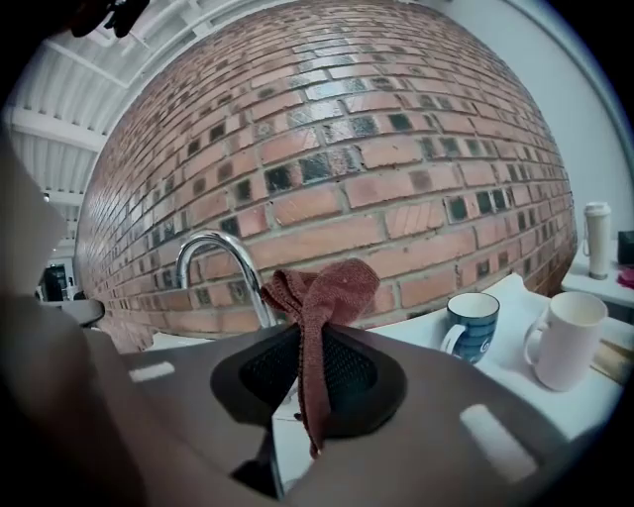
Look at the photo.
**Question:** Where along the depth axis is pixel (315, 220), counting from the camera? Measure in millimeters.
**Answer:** Roughly 244mm.

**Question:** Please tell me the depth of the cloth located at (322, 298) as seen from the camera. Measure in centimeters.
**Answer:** About 10.7cm.

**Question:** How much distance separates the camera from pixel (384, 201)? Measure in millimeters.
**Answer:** Its depth is about 228mm.

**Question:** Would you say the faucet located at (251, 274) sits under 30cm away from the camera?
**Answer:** yes

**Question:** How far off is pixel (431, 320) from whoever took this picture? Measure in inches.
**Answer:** The depth is 8.3in.

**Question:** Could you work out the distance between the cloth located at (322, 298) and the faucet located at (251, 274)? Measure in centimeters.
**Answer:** That's roughly 11.5cm.

